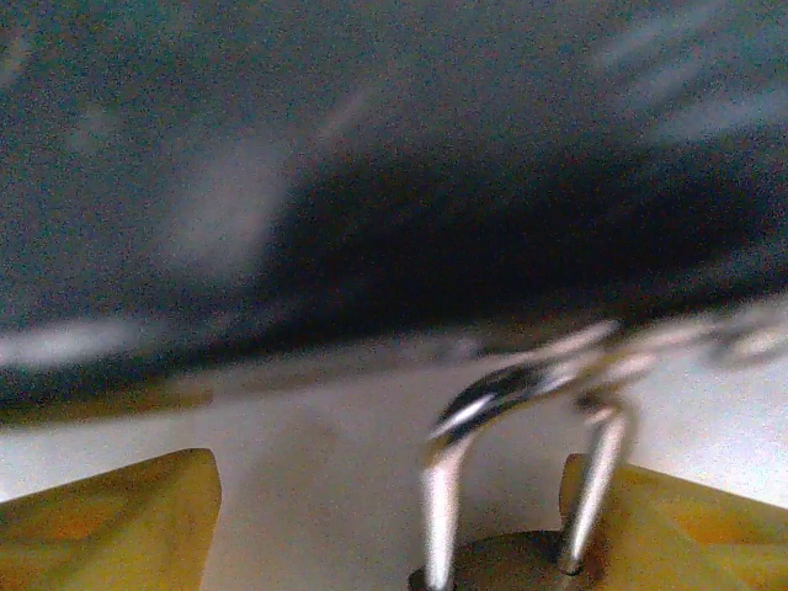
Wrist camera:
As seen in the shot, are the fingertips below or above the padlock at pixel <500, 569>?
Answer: Above.
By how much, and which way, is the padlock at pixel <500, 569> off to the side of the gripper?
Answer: 1.8 cm to the right.
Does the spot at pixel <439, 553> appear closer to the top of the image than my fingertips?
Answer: No.
